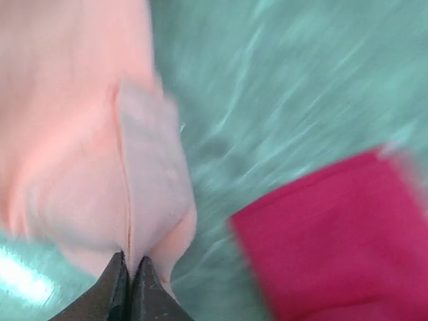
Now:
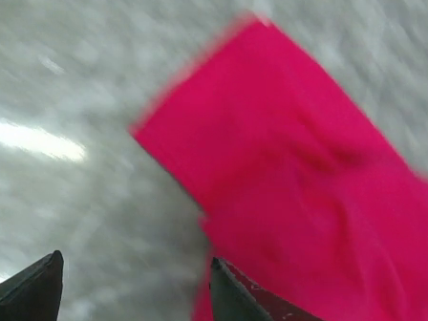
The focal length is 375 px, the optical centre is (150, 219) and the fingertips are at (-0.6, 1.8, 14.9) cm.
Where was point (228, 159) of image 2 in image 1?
[312, 280]
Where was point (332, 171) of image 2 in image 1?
out of view
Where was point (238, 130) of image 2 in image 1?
[330, 255]
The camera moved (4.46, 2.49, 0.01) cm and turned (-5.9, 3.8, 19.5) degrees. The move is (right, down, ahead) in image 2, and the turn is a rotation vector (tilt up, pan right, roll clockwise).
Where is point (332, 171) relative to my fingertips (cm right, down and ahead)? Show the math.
Match in image 1: out of view, so can't triangulate
Depth by eye ≈ 26.8 cm
Right of the camera = (x - centre x) × depth / focal length = (332 - 150) × 26.8 / 375 = 13.0 cm
Down from the camera = (y - centre y) × depth / focal length = (171 - 219) × 26.8 / 375 = -3.4 cm
From the fingertips = (right, down, depth) - fingertips = (13.0, -3.4, 26.8) - (-0.6, 1.8, 14.9) = (13.6, -5.2, 11.9) cm
Between the fingers? no
